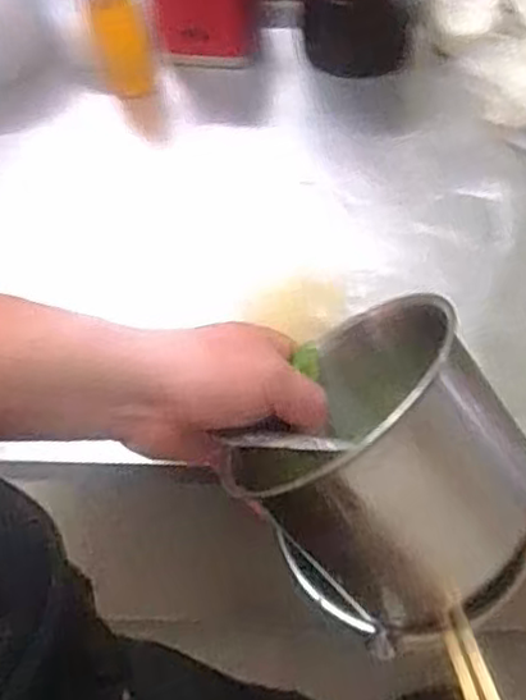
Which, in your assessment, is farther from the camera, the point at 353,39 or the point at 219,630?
the point at 219,630

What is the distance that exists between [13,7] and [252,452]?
2.222 feet

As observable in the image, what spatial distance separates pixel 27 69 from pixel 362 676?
945 mm

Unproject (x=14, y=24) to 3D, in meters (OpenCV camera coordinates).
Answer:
(-0.282, -0.367, 0.886)

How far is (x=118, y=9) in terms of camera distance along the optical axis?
844 mm

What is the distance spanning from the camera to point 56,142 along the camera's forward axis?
886 millimetres

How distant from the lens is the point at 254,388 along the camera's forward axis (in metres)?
0.422

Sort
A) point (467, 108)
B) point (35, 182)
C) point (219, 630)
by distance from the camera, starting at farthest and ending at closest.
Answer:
1. point (219, 630)
2. point (35, 182)
3. point (467, 108)

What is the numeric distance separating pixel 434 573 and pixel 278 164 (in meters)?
0.573

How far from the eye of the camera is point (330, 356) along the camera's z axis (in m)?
0.459

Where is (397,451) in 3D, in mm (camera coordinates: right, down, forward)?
(61, 44, 376)

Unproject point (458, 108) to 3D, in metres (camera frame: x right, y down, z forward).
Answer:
(0.204, -0.251, 0.809)

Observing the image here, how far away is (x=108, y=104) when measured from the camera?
0.886m

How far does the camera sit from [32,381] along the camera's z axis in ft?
1.338

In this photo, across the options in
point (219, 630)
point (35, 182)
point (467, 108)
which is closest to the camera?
point (467, 108)

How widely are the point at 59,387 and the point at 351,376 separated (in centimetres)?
15.2

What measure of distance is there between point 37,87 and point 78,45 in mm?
78

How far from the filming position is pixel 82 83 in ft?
3.044

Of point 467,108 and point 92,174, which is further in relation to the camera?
point 92,174

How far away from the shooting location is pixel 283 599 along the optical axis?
125.3cm

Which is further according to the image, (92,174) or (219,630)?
(219,630)

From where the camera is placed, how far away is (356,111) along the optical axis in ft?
2.875

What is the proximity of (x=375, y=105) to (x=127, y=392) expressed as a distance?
1.892ft
